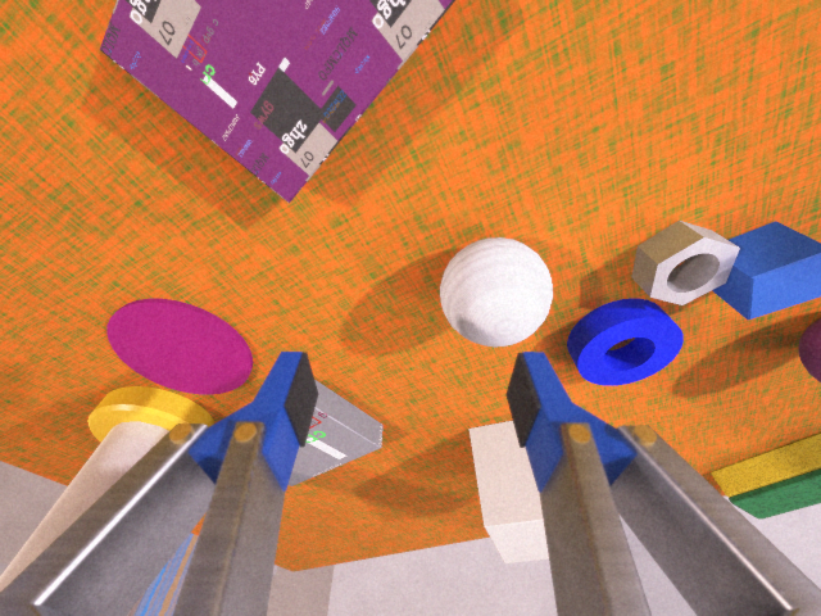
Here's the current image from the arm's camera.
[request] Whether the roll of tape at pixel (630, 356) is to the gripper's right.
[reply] yes
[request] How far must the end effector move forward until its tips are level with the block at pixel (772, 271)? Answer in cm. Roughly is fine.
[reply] 7 cm
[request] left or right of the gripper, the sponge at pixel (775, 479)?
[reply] right
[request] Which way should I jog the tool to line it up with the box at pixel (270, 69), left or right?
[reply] left
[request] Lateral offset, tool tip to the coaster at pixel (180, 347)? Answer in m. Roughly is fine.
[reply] left: 0.16 m
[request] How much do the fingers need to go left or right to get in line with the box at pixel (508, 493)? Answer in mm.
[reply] right: 75 mm
